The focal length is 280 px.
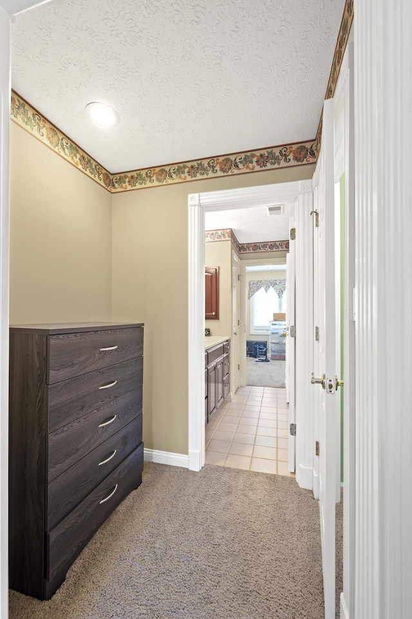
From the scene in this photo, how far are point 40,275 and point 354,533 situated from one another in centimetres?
205

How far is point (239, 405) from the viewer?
4035 mm

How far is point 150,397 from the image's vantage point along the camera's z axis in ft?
7.98

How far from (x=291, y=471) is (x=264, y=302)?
7008 mm

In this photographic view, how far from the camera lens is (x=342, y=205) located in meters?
2.10

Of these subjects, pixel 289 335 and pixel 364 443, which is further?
pixel 289 335

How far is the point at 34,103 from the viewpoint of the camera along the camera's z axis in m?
1.66

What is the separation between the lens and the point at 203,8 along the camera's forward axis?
3.71 feet

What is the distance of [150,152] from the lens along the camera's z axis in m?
2.18

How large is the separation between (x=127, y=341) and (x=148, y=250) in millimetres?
901

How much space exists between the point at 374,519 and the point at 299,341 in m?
1.72

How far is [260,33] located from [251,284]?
7.76 metres

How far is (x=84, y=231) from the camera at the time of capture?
221cm

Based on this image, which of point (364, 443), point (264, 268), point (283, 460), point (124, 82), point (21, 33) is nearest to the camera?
point (364, 443)

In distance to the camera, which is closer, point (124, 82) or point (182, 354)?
point (124, 82)

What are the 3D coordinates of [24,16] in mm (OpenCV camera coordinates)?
(-754, -1219, 1169)

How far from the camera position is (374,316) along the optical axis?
0.47 meters

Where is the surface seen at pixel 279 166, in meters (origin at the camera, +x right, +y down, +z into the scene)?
(0.56, -1.09, 2.14)

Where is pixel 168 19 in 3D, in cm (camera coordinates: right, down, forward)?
(-15, -121, 117)

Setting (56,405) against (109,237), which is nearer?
(56,405)

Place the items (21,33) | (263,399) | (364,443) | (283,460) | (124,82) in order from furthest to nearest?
(263,399) → (283,460) → (124,82) → (21,33) → (364,443)

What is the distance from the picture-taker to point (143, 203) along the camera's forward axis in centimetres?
246

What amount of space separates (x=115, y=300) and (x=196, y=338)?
0.85 m
